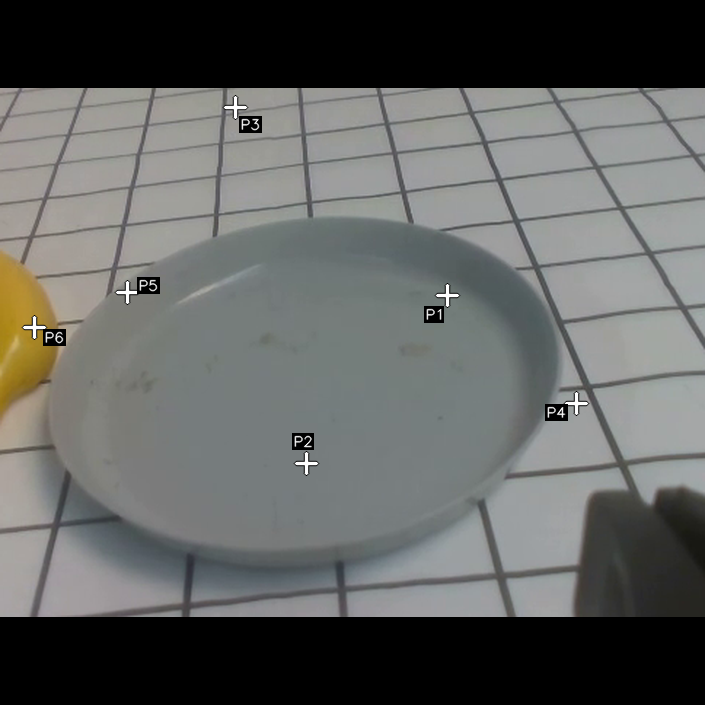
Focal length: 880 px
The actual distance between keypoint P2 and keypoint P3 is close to 31 centimeters.
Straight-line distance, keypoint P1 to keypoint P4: 8 centimeters.
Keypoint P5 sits 37 centimeters from the camera.
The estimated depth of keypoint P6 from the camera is 35 centimeters.
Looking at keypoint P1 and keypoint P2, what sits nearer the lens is keypoint P2.
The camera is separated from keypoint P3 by 55 centimeters.
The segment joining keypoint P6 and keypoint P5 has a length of 4 centimeters.
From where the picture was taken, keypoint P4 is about 33 centimeters away.
